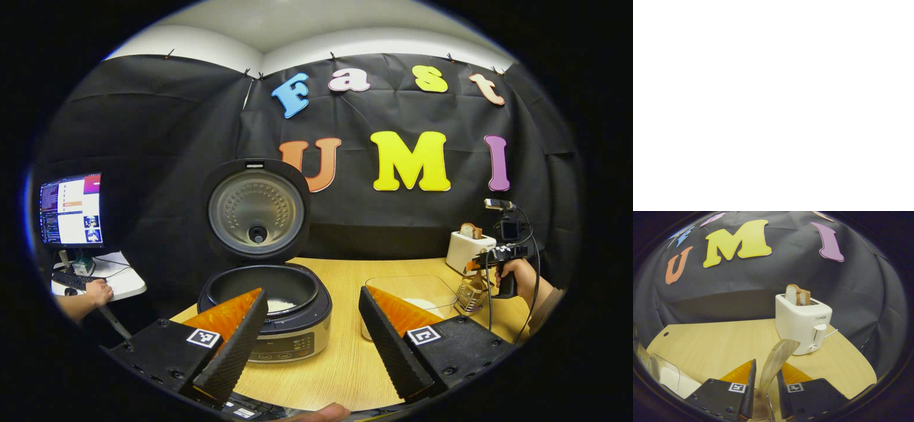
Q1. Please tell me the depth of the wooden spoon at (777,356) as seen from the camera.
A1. The estimated depth of the wooden spoon at (777,356) from the camera is 9.6 cm.

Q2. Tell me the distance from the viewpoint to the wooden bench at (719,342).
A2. As far as I can tell, the wooden bench at (719,342) is 31.2 cm from the camera.

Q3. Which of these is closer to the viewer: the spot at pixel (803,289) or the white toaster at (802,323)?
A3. Of the spot at pixel (803,289) and the white toaster at (802,323), the camera is closer to the white toaster at (802,323).

